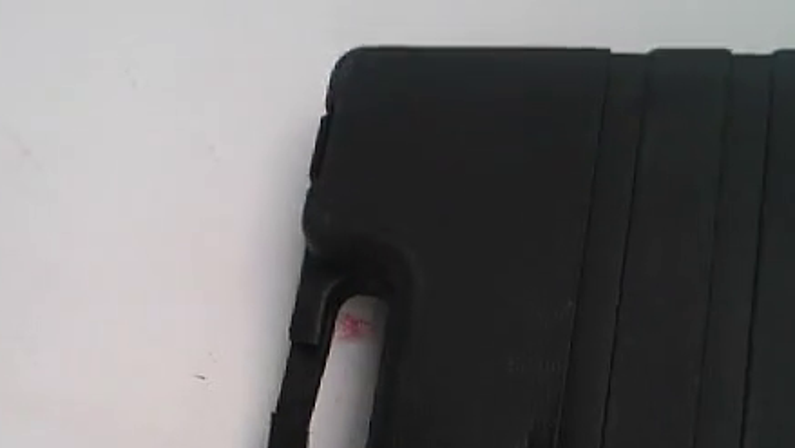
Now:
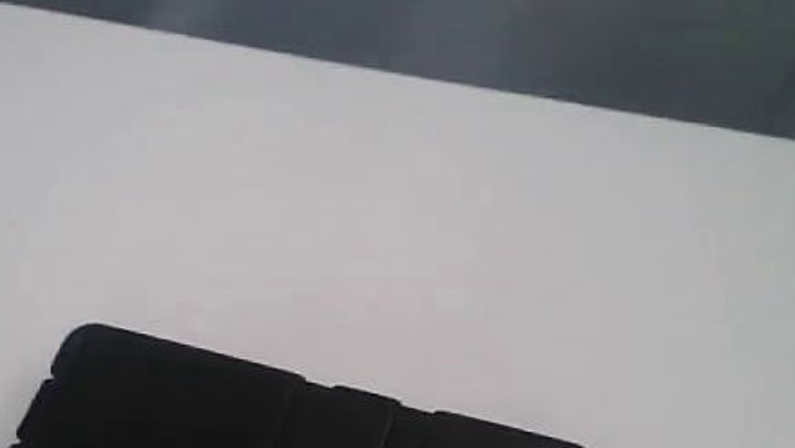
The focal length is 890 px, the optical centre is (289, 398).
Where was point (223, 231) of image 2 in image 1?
out of view
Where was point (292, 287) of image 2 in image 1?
out of view
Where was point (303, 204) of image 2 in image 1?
out of view
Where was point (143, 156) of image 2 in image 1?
out of view
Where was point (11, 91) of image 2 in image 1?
out of view
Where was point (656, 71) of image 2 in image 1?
out of view
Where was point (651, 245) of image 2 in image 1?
out of view
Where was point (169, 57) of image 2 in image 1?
out of view
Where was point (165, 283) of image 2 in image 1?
out of view
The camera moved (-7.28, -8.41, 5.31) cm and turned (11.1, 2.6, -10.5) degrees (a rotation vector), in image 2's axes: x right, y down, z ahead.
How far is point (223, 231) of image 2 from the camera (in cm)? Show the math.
Match in image 1: out of view, so can't triangulate
Estimated depth ≈ 41.9 cm
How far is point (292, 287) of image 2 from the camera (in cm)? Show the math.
Match in image 1: out of view, so can't triangulate
Estimated depth ≈ 40.1 cm
